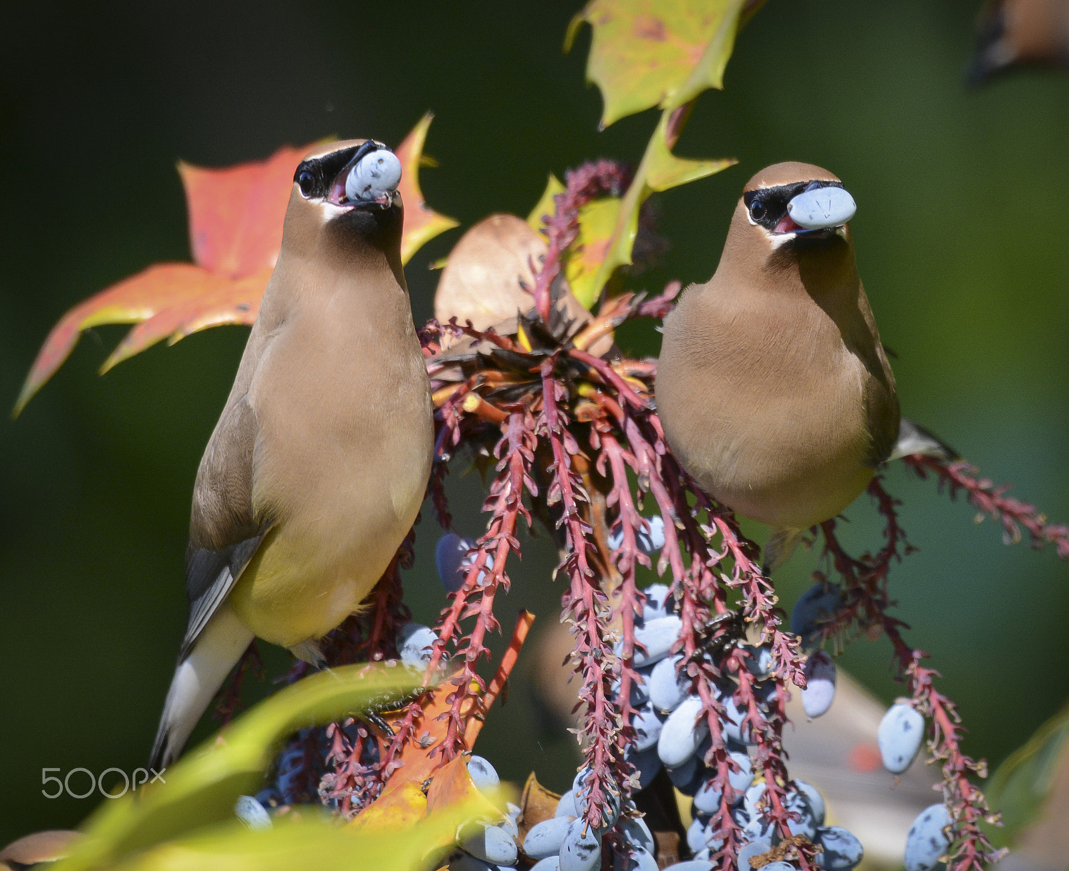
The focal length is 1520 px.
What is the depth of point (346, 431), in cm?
31.0
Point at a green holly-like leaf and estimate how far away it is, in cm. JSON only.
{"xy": [641, 190], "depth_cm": 34.7}
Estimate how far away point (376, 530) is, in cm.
31.2
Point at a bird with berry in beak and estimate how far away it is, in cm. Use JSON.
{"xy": [310, 439], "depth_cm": 31.3}
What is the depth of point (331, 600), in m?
0.32
